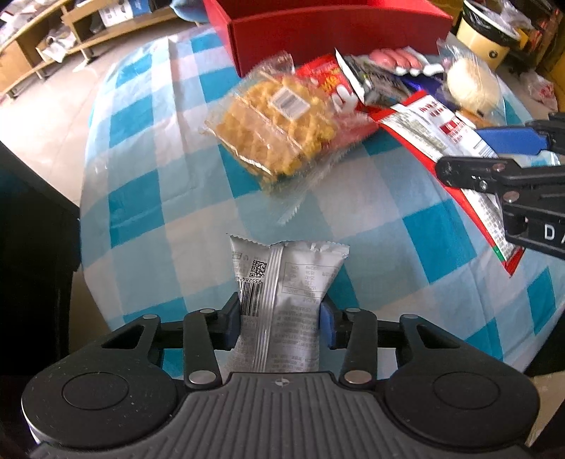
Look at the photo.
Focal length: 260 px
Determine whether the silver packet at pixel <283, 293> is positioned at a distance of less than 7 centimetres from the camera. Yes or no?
no
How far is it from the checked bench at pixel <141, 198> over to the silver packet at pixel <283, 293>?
Going straight from the checked bench at pixel <141, 198> to the silver packet at pixel <283, 293> covers 14.5 centimetres.
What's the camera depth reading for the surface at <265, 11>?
Relative to the camera, the surface at <265, 11> sits at a depth of 28.7 centimetres.
